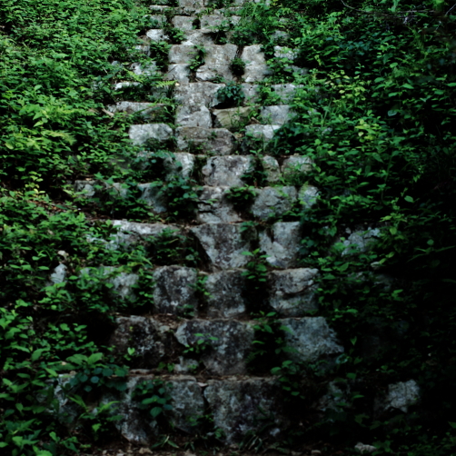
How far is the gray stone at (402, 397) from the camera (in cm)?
370.3
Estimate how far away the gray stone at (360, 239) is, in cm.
483.6
